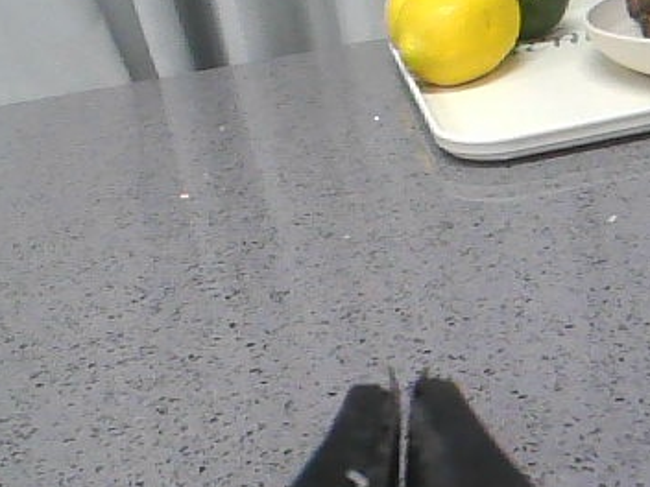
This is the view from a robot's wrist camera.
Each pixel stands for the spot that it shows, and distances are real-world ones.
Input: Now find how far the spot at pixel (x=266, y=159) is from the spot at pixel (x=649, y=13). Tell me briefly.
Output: It comes to 24.3 centimetres.
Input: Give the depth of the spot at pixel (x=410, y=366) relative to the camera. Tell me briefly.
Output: 27.6 centimetres or so.
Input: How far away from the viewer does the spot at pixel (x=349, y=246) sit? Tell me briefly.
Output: Around 36.5 centimetres.
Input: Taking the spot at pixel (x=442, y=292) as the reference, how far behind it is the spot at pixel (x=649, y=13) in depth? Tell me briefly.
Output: The spot at pixel (x=649, y=13) is farther by 21.0 centimetres.
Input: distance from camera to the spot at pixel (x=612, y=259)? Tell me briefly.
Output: About 30.9 centimetres from the camera.
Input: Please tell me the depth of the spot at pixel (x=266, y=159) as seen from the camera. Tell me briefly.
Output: Roughly 48.7 centimetres from the viewpoint.
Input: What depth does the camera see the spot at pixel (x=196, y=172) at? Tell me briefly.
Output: The camera is 49.0 centimetres from the spot at pixel (x=196, y=172).
